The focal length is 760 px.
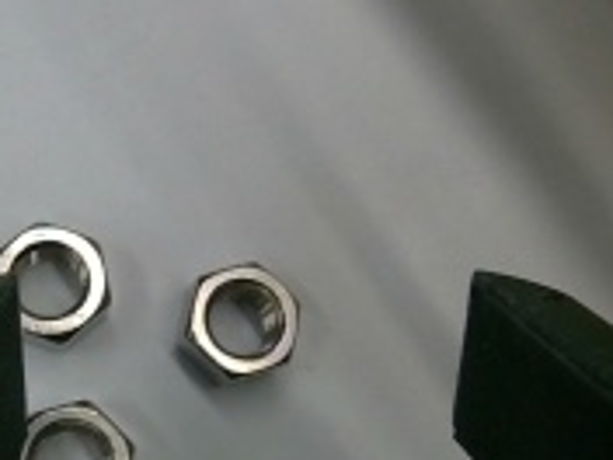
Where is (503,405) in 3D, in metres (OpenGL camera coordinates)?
(0.023, -0.021, -0.095)

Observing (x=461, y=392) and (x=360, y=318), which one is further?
(x=360, y=318)

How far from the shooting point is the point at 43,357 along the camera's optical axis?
138mm

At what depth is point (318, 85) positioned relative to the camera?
6.84 inches

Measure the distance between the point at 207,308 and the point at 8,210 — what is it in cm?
4.5

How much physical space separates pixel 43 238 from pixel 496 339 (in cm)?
8.2

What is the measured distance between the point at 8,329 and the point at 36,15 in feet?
0.310

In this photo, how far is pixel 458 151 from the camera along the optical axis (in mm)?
179

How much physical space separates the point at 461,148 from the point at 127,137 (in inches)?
2.96

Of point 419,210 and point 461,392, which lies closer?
point 461,392

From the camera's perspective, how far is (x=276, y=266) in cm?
15.8

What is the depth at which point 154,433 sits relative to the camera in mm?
140

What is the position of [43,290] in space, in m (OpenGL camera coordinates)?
(-0.051, -0.012, -0.142)

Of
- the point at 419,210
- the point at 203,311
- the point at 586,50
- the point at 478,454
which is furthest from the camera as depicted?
the point at 586,50

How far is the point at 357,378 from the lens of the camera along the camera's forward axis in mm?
156

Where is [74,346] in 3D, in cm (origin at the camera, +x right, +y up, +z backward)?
(-4.5, -2.3, -14.0)

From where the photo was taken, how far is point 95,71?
159 millimetres

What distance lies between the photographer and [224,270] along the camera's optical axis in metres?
0.145

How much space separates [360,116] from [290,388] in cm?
6.3

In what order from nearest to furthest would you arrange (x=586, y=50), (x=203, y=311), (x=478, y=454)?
(x=478, y=454)
(x=203, y=311)
(x=586, y=50)

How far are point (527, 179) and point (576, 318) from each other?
0.094 metres

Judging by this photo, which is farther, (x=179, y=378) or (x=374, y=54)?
(x=374, y=54)

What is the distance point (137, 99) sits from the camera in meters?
0.160
